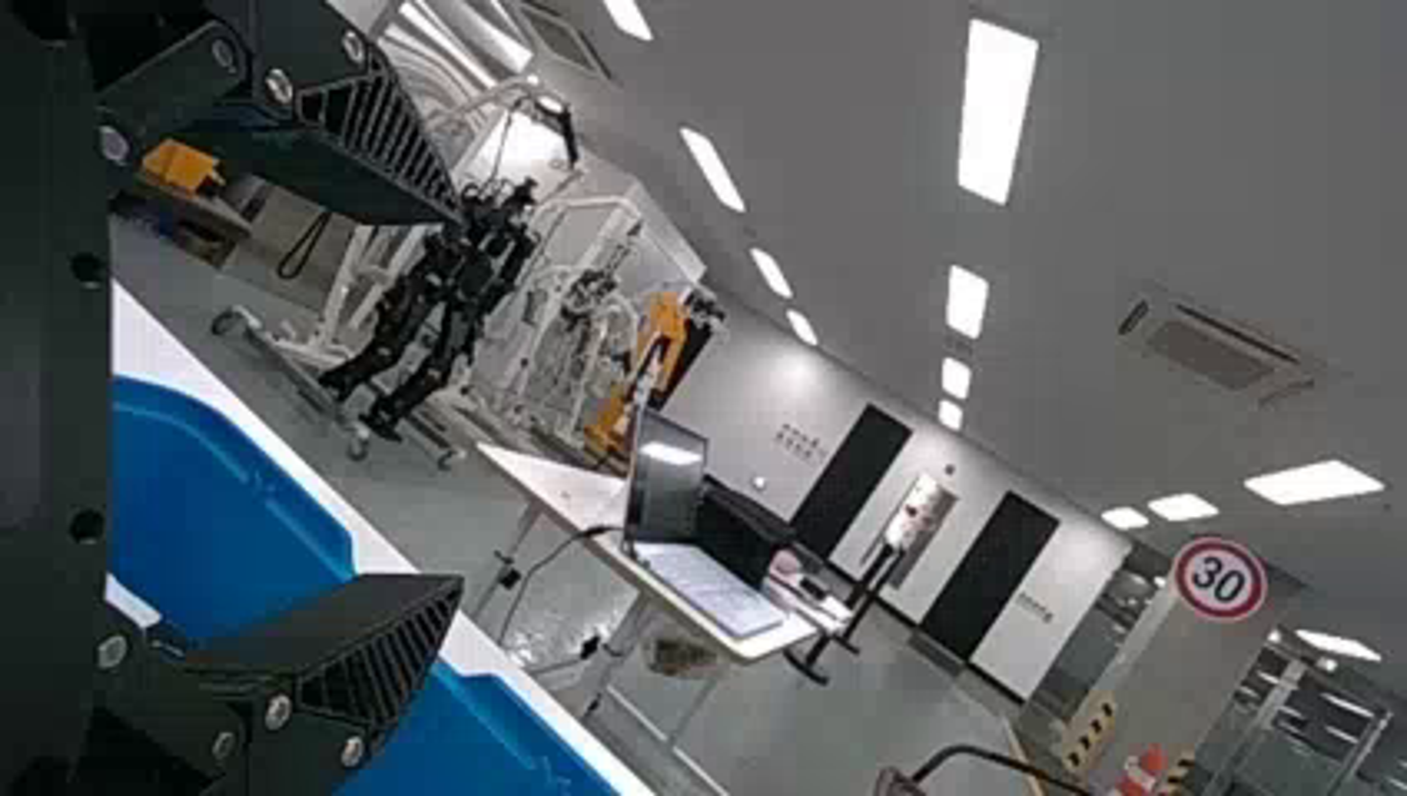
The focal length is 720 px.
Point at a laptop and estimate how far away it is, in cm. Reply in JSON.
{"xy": [671, 449], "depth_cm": 134.5}
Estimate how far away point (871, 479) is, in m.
7.60
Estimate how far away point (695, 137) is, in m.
5.50
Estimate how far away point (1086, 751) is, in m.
6.46
